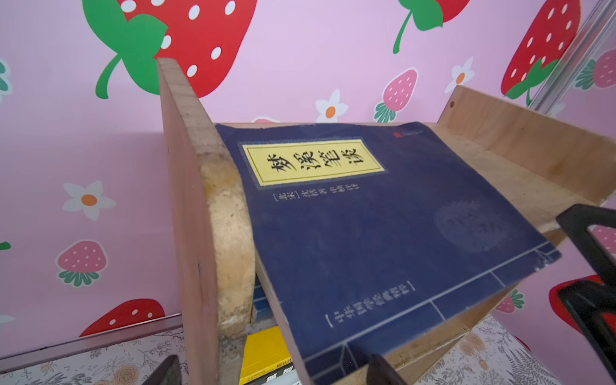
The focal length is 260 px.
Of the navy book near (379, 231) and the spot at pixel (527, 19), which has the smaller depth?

The navy book near (379, 231).

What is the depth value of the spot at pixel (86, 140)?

307 millimeters.

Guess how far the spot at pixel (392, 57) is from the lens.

462 millimeters.

